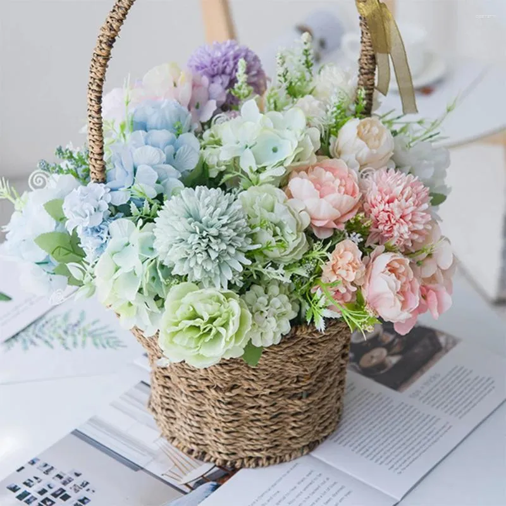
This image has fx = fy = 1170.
Which of pixel (x=71, y=403) and the white cup at pixel (x=410, y=44) is at the front, depth-wise?

Pixel (x=71, y=403).

Need the farther of the white saucer at pixel (x=427, y=73) and the green chrysanthemum ball at pixel (x=203, y=236) from the camera.

The white saucer.

Camera-to-pixel (x=117, y=400) range?

43.1 inches.

Find the distance between the green carnation at pixel (x=203, y=325) and the camera.

34.7 inches.

Calculate the distance from the white saucer at pixel (x=427, y=73) to the white cup at pixel (x=410, y=44).

2.2 inches.

Estimate the camera's range to pixel (x=397, y=224).

36.3 inches.

I want to know how far pixel (x=179, y=410) is from the camera.

40.1 inches.

